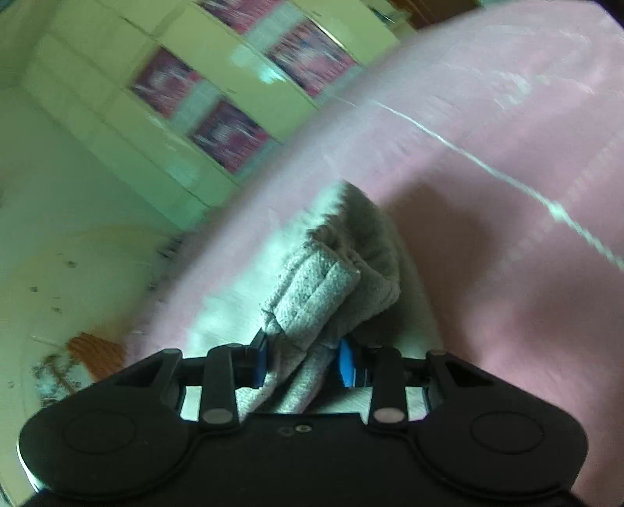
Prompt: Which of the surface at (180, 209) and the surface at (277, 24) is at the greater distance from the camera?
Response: surface at (180, 209)

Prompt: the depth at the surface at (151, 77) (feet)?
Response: 4.6

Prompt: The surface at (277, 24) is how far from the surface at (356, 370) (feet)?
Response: 6.6

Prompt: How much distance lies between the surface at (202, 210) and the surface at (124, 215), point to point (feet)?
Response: 1.8

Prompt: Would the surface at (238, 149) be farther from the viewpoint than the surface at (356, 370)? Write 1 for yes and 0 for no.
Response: 1

